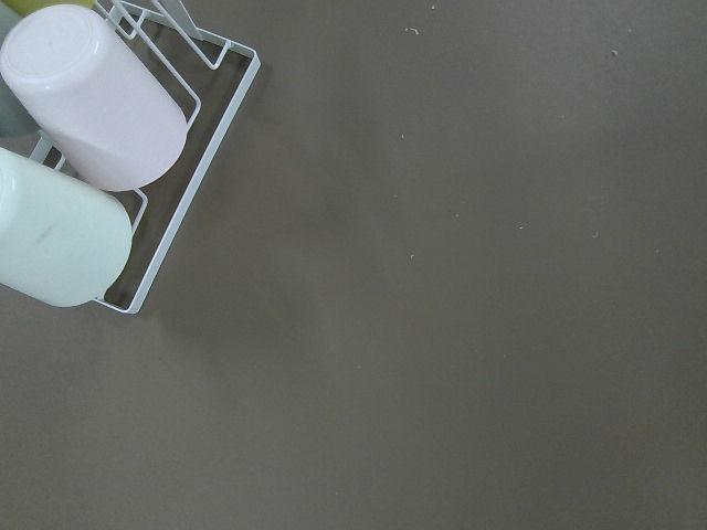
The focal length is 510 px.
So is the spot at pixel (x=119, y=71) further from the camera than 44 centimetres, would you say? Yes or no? no
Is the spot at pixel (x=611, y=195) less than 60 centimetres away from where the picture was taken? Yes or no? yes
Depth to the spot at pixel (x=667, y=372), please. 36.7 centimetres
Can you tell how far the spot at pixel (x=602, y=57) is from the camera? 40.9 centimetres
